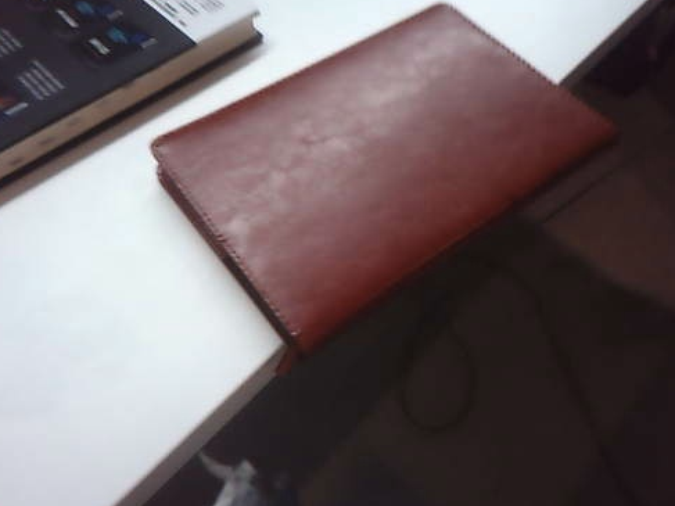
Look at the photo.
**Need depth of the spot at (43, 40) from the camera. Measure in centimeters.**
Depth: 37.4 centimeters.

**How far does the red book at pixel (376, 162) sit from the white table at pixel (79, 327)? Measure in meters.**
The distance is about 0.170 meters.

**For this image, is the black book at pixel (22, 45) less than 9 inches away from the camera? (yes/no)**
no

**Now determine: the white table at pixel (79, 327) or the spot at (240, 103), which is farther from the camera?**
The spot at (240, 103).

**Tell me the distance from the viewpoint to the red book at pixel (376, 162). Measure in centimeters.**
33.4 centimeters.

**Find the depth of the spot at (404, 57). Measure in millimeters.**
381 millimeters.

